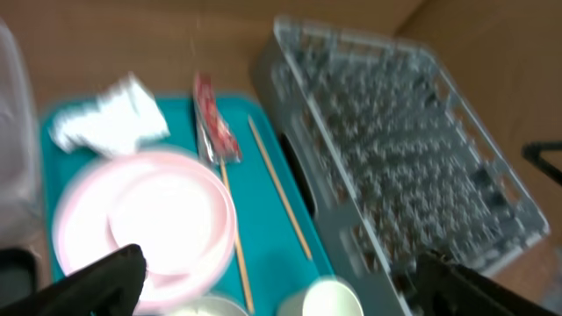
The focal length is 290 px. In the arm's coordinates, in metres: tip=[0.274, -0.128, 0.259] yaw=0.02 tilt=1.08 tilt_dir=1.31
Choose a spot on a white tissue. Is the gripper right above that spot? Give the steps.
White tissue: at (108, 125)
Spot straight below the gripper: (165, 308)
Error right in the image ≈ -0.108 m
Error up in the image ≈ 0.190 m
Image right, in the arm's axes = (cos(yaw), sin(yaw)) = (cos(0.02), sin(0.02)) = (1.000, 0.020)
Image up, in the arm's axes = (-sin(yaw), cos(yaw)) = (-0.020, 1.000)
Move = error right · image right + error up · image up = -0.108 · (1.000, 0.020) + 0.190 · (-0.020, 1.000) = (-0.112, 0.188) m
Goal = tip + move = (0.274, -0.128) + (-0.112, 0.188) = (0.162, 0.060) m
Distance to move = √((-0.112)² + 0.188²) = 0.219 m
Lined up (within 0.02 m)? 0.219 ≥ 0.02, so no
